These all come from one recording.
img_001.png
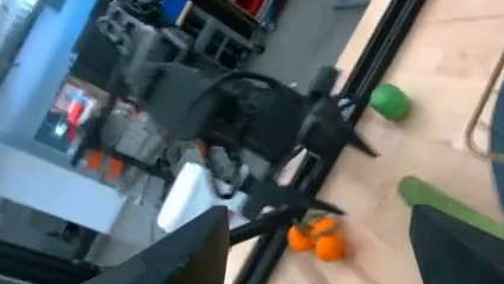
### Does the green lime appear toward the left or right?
right

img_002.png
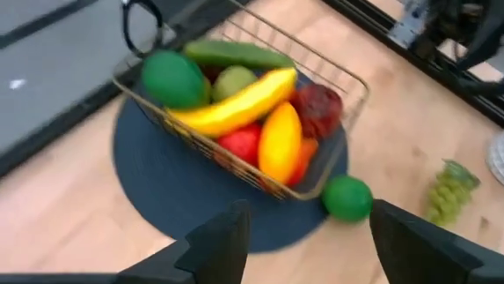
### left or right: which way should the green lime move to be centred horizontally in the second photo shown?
left

